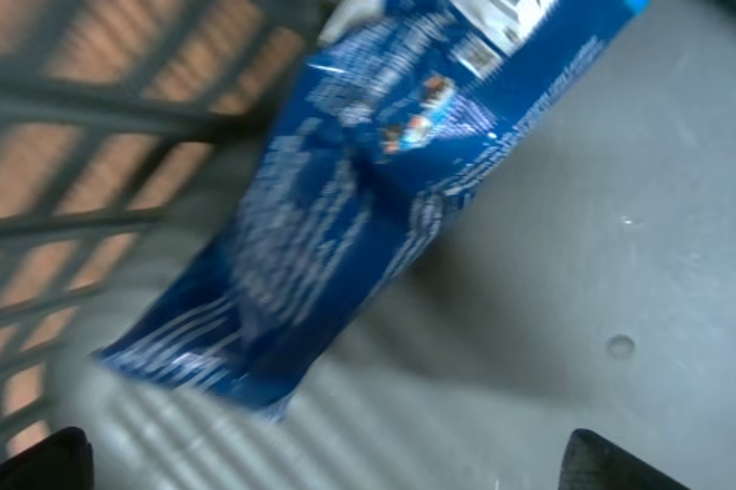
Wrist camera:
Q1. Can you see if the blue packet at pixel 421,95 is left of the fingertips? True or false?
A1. False

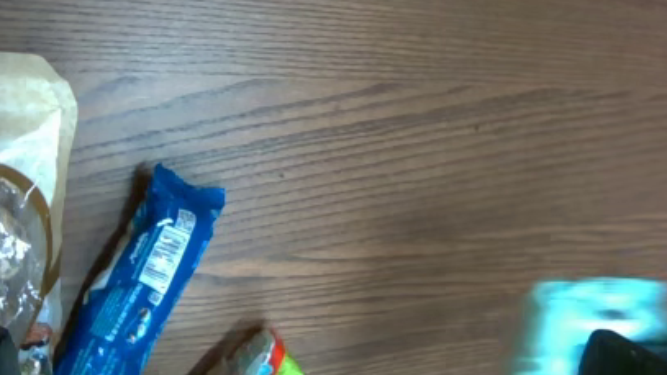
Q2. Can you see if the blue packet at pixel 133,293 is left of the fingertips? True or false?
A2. True

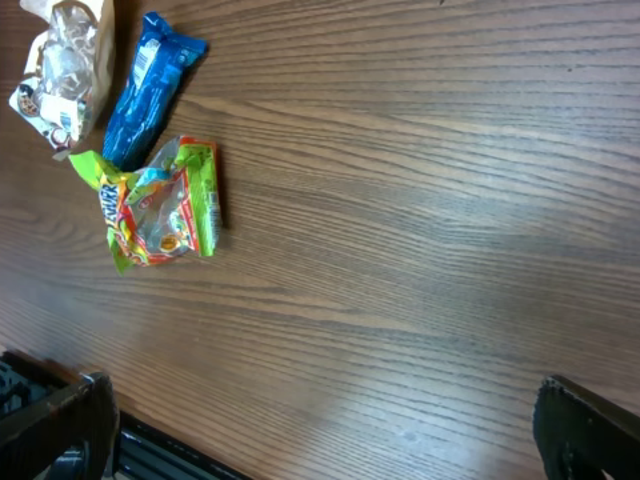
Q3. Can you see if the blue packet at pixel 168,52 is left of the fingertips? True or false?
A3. True

